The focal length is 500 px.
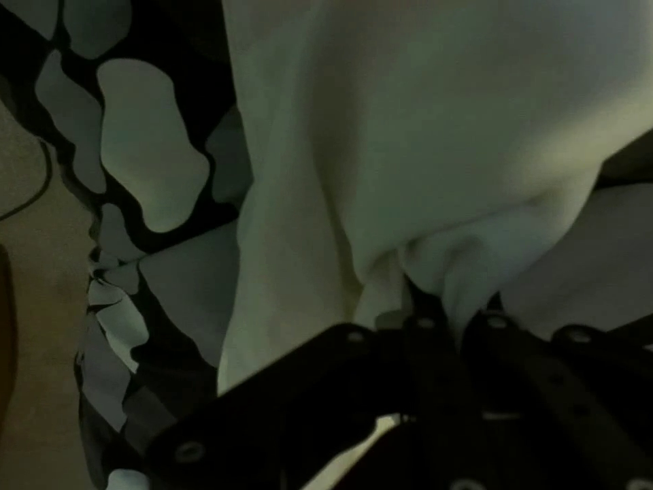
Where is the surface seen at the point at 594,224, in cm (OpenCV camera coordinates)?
(12.3, -1.0, 22.7)

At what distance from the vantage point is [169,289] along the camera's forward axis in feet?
0.937

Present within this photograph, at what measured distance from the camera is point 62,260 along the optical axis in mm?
1098

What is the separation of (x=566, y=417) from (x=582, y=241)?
0.549 feet

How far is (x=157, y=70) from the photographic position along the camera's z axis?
0.221 m

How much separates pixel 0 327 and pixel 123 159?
40.95 inches

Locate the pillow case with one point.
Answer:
(477,122)

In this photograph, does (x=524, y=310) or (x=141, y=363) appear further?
(x=141, y=363)

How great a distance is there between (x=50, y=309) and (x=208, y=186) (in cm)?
111.2

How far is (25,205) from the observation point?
102.7 centimetres

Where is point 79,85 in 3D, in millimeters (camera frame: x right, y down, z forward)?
(-128, -83, 263)

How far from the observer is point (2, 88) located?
1.254 feet

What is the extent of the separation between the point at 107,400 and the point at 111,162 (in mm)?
273

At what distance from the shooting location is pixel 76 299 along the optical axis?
1.151 meters

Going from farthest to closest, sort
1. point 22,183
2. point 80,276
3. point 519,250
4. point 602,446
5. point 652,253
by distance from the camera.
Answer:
point 80,276, point 22,183, point 652,253, point 519,250, point 602,446

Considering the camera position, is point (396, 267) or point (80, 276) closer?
point (396, 267)

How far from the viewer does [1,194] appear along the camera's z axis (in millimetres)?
1011

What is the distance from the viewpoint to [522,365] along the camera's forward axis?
0.331ft
